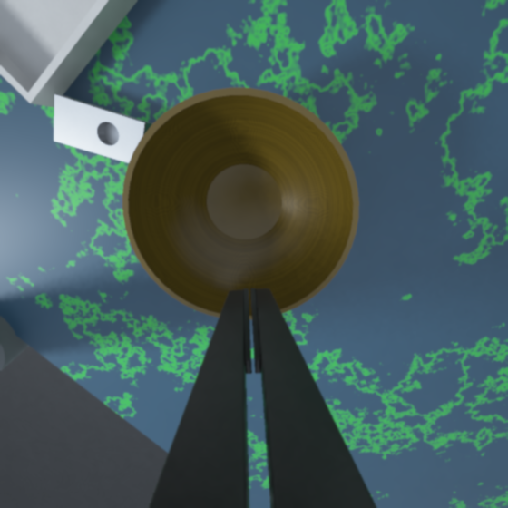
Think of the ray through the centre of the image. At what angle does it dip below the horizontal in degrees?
68
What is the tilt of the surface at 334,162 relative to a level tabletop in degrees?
72
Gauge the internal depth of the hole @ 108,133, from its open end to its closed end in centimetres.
1
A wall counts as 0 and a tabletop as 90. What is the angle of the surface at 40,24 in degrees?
90
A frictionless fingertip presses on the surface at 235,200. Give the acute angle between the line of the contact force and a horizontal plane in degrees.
90
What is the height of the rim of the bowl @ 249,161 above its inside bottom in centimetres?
6
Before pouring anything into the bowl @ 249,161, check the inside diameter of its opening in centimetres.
14
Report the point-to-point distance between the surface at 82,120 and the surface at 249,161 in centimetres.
12
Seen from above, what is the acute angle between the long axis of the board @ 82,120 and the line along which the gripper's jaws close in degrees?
19
